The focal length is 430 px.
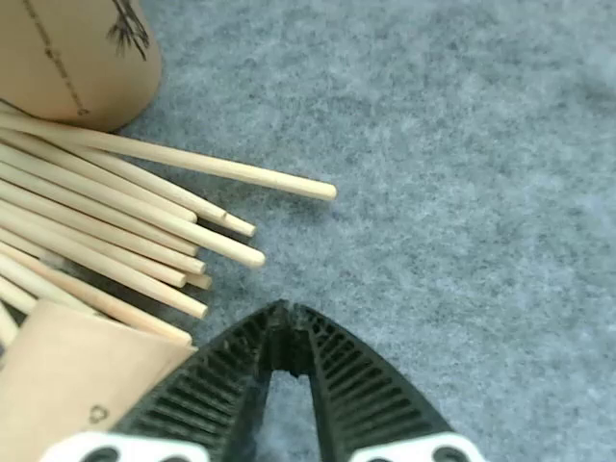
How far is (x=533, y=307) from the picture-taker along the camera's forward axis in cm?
14.2

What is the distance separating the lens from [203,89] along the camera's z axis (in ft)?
0.537

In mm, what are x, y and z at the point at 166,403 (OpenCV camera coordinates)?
(-30, 34, 85)

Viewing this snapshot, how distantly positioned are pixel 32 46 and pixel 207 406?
3.88 inches

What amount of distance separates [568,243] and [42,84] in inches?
6.71

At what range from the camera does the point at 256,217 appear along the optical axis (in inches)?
5.97

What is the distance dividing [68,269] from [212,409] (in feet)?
0.295

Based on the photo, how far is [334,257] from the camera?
147 mm

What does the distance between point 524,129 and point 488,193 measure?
28mm

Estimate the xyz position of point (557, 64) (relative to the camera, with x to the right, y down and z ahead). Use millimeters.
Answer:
(88, -62, 161)

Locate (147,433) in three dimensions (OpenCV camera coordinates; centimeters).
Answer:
(-3.1, 3.6, 7.8)

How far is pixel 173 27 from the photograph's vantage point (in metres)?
0.171

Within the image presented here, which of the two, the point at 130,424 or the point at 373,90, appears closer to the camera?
the point at 130,424

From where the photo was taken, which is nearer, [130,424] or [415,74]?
[130,424]

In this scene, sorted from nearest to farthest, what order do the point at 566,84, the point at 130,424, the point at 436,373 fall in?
the point at 130,424 < the point at 436,373 < the point at 566,84

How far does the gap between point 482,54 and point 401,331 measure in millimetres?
107

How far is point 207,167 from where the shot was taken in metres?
0.145

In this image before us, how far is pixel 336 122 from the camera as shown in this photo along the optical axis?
0.520ft

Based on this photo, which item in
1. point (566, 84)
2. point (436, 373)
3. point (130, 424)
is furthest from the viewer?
point (566, 84)

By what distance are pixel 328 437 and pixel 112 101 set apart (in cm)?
12.7

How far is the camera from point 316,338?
111 mm

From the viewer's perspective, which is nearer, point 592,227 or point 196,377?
point 196,377

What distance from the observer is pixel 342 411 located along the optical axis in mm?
86
